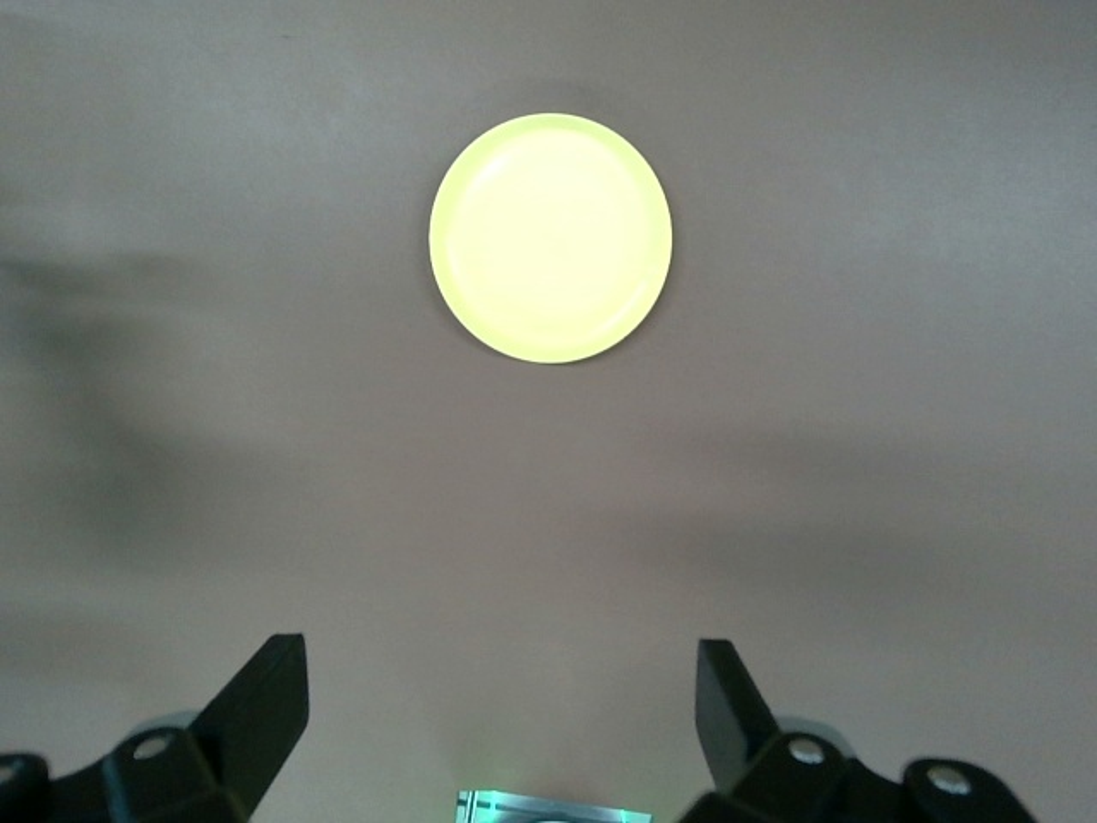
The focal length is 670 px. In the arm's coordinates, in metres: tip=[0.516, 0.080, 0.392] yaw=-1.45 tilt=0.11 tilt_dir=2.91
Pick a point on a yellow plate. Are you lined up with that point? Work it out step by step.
Yellow plate: at (551, 218)
Spot straight below the gripper: (553, 381)
Gap right in the image ≈ 0.000 m
Gap up in the image ≈ 0.129 m
Image right, in the arm's axes = (cos(yaw), sin(yaw)) = (cos(-1.45), sin(-1.45)) = (0.121, -0.993)
Image up, in the arm's axes = (-sin(yaw), cos(yaw)) = (0.993, 0.121)
Move = gap right × image right + gap up × image up = 0.000 × (0.121, -0.993) + 0.129 × (0.993, 0.121) = (0.128, 0.016) m
New position = tip + move = (0.516, 0.080) + (0.128, 0.016) = (0.644, 0.096) m
Distance to move = √(0.128² + 0.016²) = 0.129 m
Lined up (within 0.02 m)? 0.129 ≥ 0.02, so no
